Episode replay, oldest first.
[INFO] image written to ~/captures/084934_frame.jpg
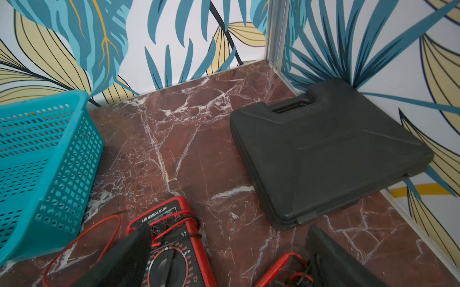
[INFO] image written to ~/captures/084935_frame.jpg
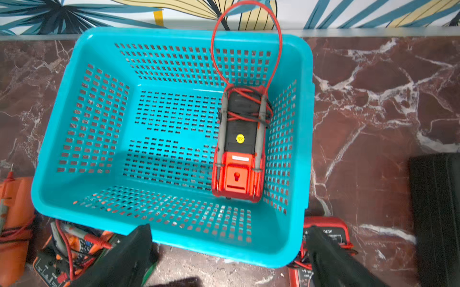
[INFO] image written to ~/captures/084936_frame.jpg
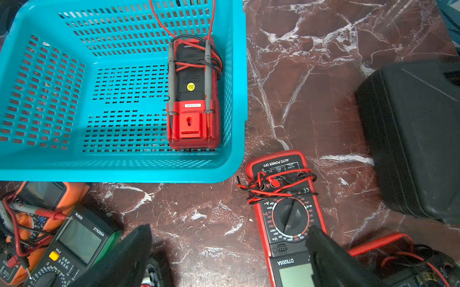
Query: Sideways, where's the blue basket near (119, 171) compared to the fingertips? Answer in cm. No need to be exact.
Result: 12cm to the left.
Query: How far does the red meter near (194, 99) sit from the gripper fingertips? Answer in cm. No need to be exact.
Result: Approximately 20cm.
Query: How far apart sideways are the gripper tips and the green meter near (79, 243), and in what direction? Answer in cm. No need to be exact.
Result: 22cm to the left.
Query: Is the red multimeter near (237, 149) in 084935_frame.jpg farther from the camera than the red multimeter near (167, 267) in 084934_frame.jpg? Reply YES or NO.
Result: YES.
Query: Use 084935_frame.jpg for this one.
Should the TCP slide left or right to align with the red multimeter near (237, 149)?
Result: Right.
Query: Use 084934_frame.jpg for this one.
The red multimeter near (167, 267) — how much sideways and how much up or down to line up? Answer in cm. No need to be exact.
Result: 7cm to the left, 12cm down.
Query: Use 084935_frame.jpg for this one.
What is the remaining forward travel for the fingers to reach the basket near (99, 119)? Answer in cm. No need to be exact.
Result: Approximately 20cm.
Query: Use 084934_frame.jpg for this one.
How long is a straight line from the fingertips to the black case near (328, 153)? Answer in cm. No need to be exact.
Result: Approximately 19cm.
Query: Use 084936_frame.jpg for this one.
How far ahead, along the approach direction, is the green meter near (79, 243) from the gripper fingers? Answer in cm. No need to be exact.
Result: Approximately 9cm.
